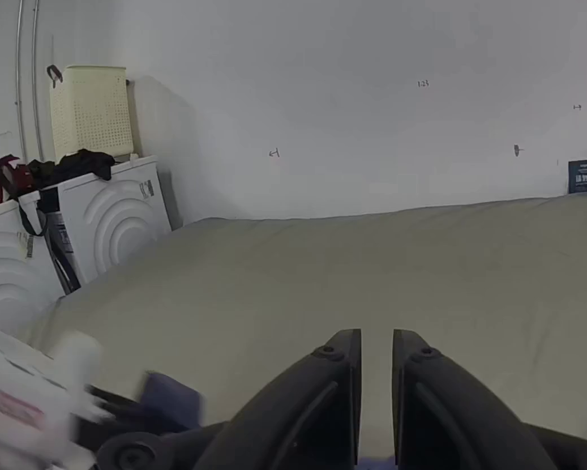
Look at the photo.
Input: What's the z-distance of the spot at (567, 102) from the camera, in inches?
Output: about 31.8 in
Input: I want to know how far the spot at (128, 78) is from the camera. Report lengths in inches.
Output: about 60.7 in
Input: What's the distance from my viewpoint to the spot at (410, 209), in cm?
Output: about 111.3 cm
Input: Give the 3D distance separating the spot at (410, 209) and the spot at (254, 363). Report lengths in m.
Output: about 0.829 m
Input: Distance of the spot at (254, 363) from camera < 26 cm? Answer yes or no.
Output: no
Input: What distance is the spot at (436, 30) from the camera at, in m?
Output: about 0.920 m
